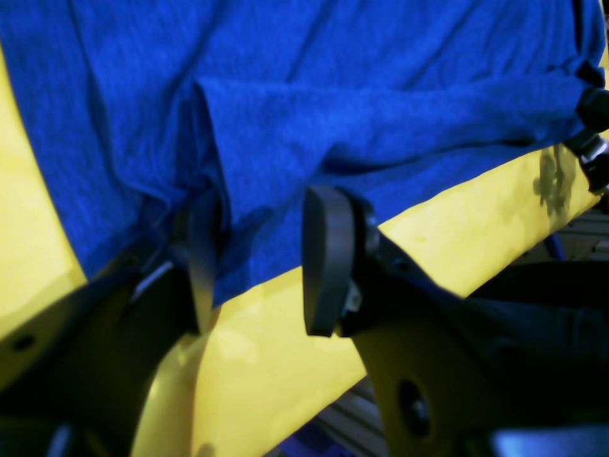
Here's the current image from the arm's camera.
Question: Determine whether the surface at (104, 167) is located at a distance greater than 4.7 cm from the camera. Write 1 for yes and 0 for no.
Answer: 1

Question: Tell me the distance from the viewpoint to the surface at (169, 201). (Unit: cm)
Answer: About 12.5 cm

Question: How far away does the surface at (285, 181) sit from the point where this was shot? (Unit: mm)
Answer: About 143 mm

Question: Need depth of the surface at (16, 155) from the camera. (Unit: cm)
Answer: About 9.8 cm

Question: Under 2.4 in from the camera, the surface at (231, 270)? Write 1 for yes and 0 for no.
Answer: 0

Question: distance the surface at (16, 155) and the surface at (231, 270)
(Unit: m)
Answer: About 0.082 m

